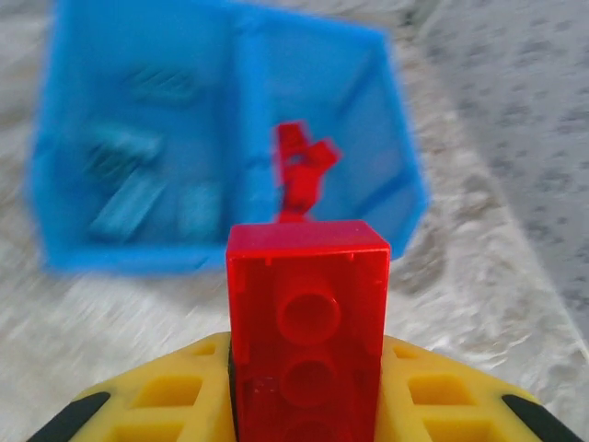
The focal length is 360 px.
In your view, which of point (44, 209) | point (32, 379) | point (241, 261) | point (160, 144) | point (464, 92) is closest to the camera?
point (241, 261)

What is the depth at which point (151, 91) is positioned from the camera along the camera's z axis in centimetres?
37.4

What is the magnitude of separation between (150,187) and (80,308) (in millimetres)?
119

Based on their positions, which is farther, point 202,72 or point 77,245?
point 202,72

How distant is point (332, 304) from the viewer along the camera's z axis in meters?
0.067

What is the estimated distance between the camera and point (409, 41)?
584 millimetres

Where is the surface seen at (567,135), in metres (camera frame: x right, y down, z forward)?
(0.373, -0.119, 0.496)

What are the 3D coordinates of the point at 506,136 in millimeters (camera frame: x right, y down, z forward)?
(330, -135, 570)

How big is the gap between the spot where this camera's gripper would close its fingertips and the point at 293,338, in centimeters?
2.9

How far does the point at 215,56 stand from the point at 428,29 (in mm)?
448

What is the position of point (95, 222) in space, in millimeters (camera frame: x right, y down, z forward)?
(-175, 1, 308)

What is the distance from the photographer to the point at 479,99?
59.3 cm

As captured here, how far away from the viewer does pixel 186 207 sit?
0.340 m

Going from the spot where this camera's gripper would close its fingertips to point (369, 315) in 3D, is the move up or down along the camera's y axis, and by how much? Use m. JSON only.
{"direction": "up", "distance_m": 0.017}

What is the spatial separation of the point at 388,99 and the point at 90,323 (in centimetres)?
34.5

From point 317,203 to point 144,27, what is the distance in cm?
24.3

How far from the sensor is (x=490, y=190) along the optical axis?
1.711ft

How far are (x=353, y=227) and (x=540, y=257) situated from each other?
620 mm

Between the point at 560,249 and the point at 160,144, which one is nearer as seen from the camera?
the point at 160,144

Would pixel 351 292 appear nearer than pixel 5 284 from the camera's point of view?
Yes

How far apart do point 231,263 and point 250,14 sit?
0.332m

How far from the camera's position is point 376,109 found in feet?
1.267

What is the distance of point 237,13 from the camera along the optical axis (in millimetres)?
328

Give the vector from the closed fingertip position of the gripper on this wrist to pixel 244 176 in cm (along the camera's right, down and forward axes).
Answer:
(-4.5, -7.1, 19.3)

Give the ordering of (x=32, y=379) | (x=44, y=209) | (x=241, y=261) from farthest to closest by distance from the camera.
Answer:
(x=32, y=379) → (x=44, y=209) → (x=241, y=261)

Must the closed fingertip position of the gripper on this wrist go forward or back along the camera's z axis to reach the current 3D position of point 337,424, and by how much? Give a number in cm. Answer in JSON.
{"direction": "back", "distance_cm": 1.9}

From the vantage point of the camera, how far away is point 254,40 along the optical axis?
322mm
